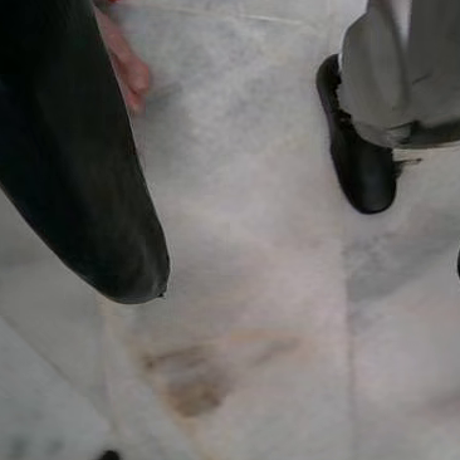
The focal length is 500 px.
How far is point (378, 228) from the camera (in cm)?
61.3
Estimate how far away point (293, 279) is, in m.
0.62
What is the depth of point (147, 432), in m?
0.64
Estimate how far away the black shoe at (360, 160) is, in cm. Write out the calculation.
Real size ≈ 16.4 cm
Edges: (315, 84), (388, 207)
Size in pixels = √((388 - 315)² + (207 - 84)²) = 143 px
Depth = focal length × real size / size in pixels = 500 × 16.4 / 143 = 57.3 cm
